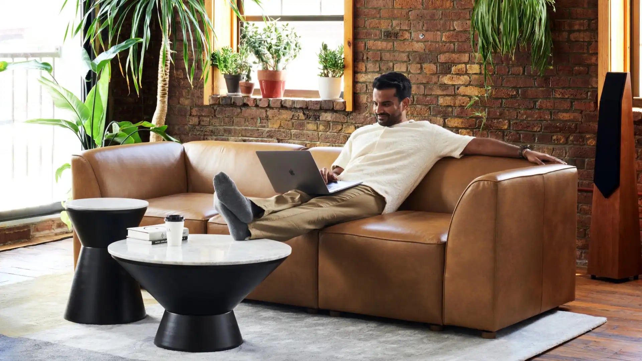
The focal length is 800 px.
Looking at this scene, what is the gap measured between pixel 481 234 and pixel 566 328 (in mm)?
634

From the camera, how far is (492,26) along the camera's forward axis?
4.68 m

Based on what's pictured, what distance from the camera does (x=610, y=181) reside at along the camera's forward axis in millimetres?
4387

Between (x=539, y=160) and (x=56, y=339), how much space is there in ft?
7.48

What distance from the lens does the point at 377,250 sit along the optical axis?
3463mm

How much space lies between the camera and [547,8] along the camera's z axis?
4.72 metres

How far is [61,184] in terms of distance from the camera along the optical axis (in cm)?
574

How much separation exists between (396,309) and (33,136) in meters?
3.20

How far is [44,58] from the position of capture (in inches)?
220

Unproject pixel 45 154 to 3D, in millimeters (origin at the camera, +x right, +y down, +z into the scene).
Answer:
(-1939, -180, 5617)

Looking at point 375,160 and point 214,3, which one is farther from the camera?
point 214,3

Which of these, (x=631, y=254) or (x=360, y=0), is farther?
(x=360, y=0)

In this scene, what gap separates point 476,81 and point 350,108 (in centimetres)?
89

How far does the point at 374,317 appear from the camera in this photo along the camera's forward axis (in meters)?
3.63

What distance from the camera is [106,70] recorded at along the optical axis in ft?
17.1

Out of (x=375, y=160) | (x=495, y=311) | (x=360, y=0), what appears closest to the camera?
(x=495, y=311)

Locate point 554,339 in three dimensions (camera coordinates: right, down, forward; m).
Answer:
(0.96, 0.65, 3.27)

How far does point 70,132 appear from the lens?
19.0ft

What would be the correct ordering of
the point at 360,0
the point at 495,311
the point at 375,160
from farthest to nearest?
the point at 360,0
the point at 375,160
the point at 495,311

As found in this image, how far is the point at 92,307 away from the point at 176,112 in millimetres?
2886

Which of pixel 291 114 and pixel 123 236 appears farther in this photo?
pixel 291 114

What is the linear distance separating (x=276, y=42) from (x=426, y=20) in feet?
3.86

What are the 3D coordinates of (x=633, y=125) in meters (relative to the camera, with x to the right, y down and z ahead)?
(1.78, -0.32, 4.54)
